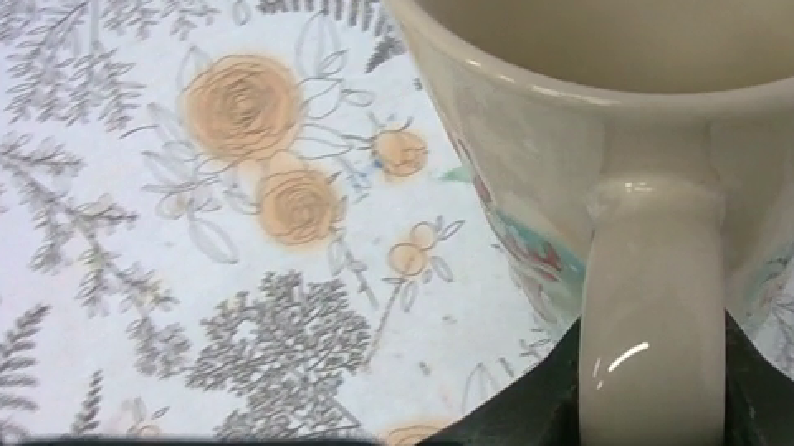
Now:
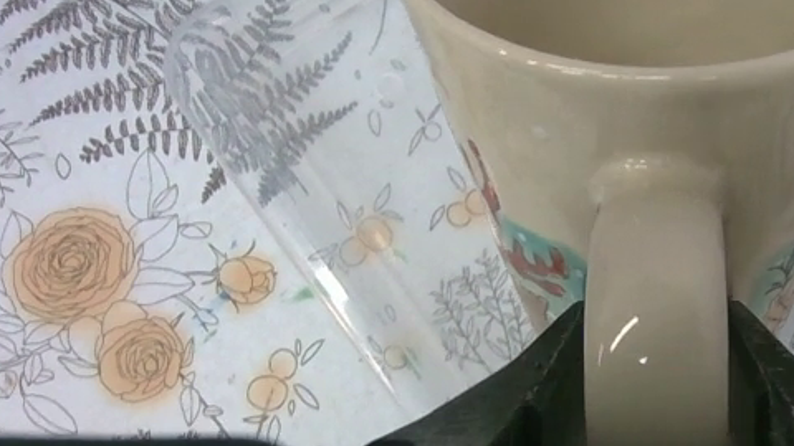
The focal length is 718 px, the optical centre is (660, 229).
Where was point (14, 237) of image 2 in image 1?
[192, 71]
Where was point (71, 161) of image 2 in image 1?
[250, 9]
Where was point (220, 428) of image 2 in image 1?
[363, 282]
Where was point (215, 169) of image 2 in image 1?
[381, 43]
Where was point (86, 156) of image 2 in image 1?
[263, 7]
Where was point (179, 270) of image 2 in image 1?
[339, 132]
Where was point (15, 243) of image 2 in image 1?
[193, 77]
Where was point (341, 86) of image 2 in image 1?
out of view
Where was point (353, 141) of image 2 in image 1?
hidden
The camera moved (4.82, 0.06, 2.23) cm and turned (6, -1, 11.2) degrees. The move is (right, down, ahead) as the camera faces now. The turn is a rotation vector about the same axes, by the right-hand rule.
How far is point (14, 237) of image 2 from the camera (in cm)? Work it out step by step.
Same point in image 1: (192, 71)
Lens distortion: too large to triangulate
Estimated depth ≈ 23.7 cm
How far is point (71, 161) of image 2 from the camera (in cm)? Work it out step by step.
Same point in image 1: (250, 9)
Lens distortion: too large to triangulate
Estimated depth ≈ 24.5 cm
